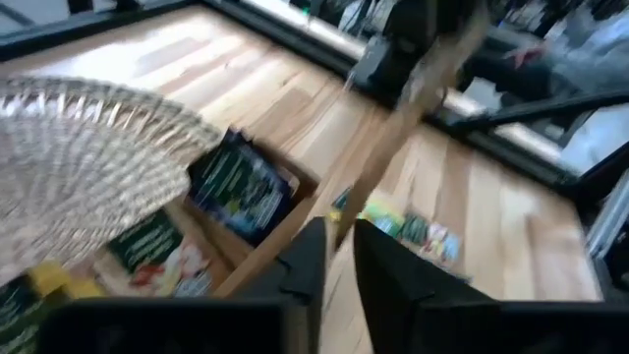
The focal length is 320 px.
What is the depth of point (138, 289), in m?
0.194
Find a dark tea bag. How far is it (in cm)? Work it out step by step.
Location: (241, 192)
Edges: (213, 216), (268, 161)
Size in the image = √((268 - 213)² + (216 - 161)²) = 78 px
Actual size ≈ 6.4 cm
Distance from the camera = focal length × actual size / size in the image = 320 × 6.4 / 78 = 26.3 cm
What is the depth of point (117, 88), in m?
0.359
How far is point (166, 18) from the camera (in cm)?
50.0
